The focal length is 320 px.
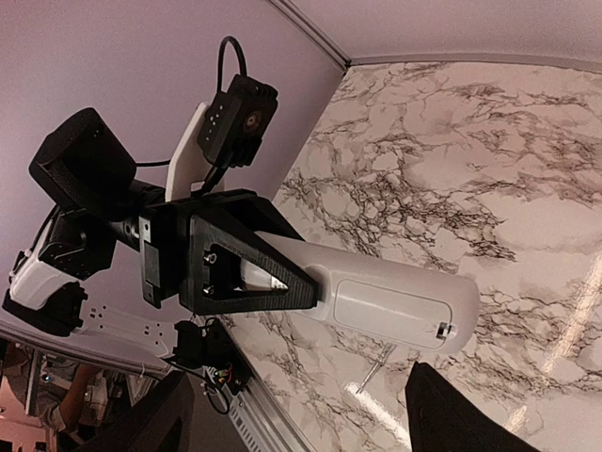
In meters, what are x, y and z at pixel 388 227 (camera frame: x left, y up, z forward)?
(-0.150, -0.006, 0.499)

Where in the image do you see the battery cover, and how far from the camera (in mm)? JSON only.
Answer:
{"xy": [390, 306], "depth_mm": 153}

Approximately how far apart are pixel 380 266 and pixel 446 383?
8.6cm

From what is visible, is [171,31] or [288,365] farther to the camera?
[171,31]

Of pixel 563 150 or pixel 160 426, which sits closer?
pixel 160 426

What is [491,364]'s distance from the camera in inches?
11.99

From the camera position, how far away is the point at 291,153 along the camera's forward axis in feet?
2.721

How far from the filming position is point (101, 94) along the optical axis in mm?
560

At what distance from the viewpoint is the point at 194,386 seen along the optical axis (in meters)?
0.708

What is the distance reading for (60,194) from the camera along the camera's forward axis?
199 millimetres

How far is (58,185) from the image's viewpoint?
18.6 centimetres

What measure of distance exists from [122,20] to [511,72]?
0.754 metres

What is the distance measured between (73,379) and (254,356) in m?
1.145

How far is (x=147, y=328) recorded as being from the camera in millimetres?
513

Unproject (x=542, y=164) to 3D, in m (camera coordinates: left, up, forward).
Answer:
(-0.332, 0.079, 0.340)

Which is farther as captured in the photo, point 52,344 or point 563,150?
point 52,344

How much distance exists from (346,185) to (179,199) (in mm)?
450

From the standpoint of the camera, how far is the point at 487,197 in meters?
0.389
